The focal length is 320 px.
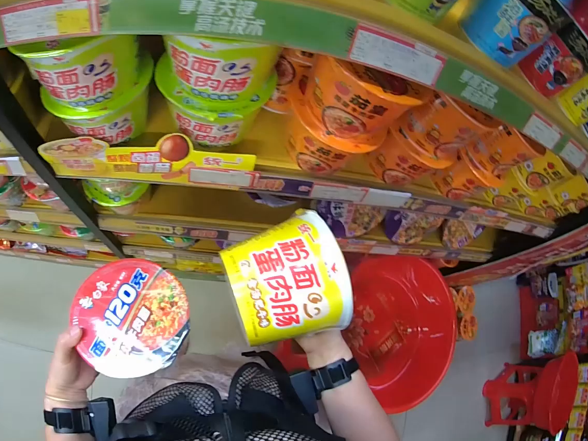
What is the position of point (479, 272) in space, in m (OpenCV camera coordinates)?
(0.789, 0.199, 1.154)

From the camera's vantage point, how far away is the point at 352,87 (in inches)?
11.00

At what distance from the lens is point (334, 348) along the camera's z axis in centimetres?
41.7

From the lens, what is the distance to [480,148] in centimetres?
42.0

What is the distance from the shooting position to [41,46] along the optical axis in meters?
0.177

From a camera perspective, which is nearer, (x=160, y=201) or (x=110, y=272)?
(x=110, y=272)

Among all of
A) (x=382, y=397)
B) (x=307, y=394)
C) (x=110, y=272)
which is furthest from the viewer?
(x=382, y=397)

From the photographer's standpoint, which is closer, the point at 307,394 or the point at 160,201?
the point at 307,394

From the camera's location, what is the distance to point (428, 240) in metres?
0.836

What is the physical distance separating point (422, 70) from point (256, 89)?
0.187m

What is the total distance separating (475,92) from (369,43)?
5.16 inches

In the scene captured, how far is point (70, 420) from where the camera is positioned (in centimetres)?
26.1

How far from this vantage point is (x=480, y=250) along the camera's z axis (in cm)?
93.2

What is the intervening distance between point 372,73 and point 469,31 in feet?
0.421

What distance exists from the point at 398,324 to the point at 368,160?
804 mm

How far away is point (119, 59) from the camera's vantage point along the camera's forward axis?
250 mm

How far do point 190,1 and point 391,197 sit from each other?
0.426 metres

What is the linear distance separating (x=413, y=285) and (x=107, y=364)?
3.598 ft

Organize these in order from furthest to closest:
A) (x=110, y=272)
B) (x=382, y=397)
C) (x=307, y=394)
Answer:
(x=382, y=397) > (x=307, y=394) > (x=110, y=272)

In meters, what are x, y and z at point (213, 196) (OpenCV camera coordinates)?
(-0.167, -0.050, 0.650)

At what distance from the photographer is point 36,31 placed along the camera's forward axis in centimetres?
15.8

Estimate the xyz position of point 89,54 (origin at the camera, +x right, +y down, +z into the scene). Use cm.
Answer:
(-17.0, -15.3, 21.2)

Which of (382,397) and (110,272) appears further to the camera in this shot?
(382,397)
